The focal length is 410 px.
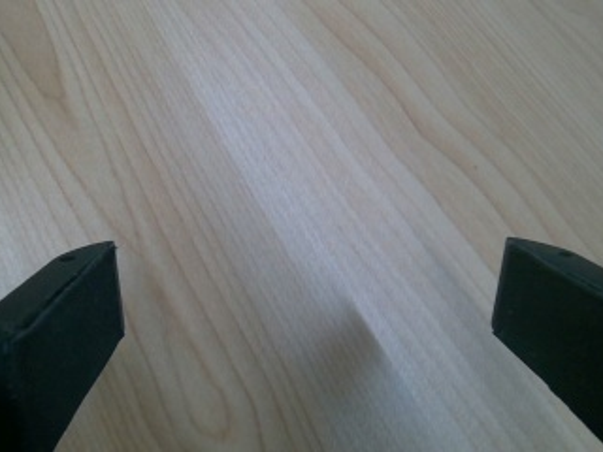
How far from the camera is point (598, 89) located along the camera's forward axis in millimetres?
197

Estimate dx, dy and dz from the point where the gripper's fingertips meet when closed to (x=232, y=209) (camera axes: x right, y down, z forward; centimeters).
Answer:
(-2.1, -1.1, 1.1)

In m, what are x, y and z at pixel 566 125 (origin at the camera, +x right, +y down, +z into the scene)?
(0.112, -0.043, 0.182)

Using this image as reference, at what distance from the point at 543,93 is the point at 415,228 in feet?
0.326

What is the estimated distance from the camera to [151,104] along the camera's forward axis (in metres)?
0.128

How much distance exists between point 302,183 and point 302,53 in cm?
5.4

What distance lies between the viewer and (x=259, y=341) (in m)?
0.113

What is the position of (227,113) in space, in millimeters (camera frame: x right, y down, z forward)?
(-25, -37, 135)

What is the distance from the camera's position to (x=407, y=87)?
0.163 metres

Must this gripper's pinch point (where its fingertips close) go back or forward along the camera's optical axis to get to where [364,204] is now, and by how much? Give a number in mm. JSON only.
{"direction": "forward", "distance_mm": 26}

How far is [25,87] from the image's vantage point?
11.8 centimetres

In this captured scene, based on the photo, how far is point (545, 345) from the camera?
80mm

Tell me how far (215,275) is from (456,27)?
0.154 metres

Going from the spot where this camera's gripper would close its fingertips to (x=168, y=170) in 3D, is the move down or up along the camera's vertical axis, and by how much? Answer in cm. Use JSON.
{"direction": "up", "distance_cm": 2.3}

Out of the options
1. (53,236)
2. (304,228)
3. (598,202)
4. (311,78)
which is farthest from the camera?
(598,202)

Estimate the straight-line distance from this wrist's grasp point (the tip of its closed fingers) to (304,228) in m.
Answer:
0.017

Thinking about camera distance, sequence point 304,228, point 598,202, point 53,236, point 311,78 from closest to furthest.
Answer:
1. point 53,236
2. point 304,228
3. point 311,78
4. point 598,202

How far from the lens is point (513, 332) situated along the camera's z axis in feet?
0.289

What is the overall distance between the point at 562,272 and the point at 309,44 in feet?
0.391

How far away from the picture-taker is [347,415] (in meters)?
0.114

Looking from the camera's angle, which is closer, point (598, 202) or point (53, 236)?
point (53, 236)

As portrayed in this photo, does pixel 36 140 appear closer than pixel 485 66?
Yes

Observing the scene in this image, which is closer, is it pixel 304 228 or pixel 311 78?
pixel 304 228

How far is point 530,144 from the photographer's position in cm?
17.2

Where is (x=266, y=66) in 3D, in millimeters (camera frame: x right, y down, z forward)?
(-13, -57, 146)

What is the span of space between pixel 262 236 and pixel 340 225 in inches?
1.02
